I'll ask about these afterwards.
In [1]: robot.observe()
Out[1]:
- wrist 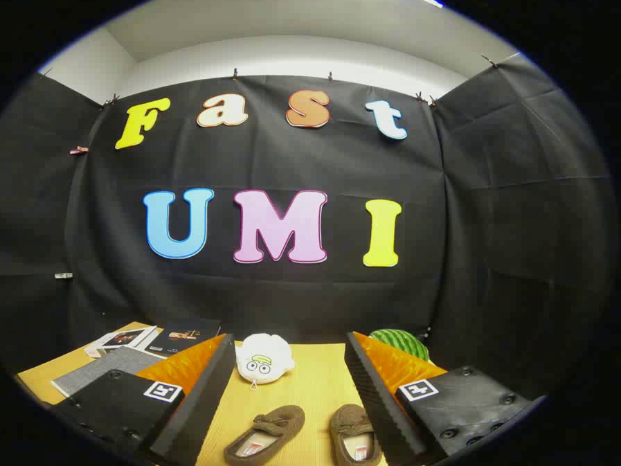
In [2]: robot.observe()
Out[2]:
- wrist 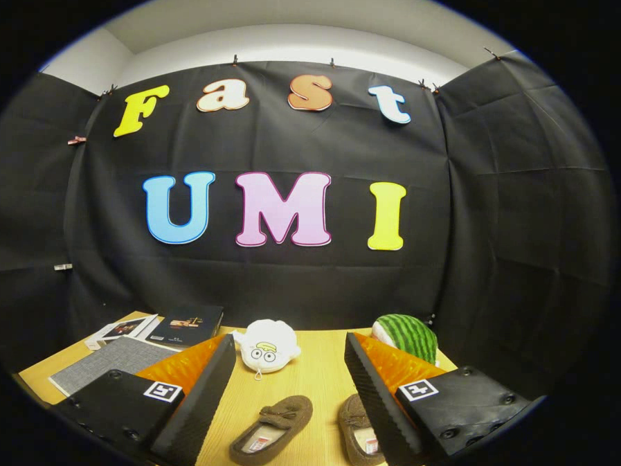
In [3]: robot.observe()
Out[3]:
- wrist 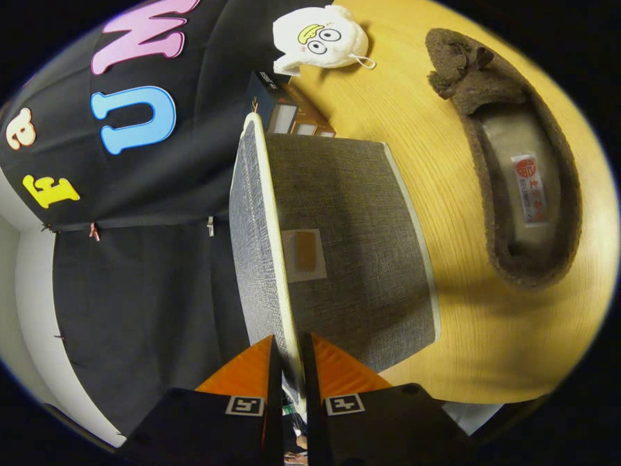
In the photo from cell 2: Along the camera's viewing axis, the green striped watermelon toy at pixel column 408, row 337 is 45 cm out.
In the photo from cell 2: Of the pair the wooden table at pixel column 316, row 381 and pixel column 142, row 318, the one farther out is pixel column 142, row 318.
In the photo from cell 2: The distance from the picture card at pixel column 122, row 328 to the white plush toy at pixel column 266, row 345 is 48 cm.
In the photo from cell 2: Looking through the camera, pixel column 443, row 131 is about 93 cm away.
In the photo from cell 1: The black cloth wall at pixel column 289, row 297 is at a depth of 85 cm.
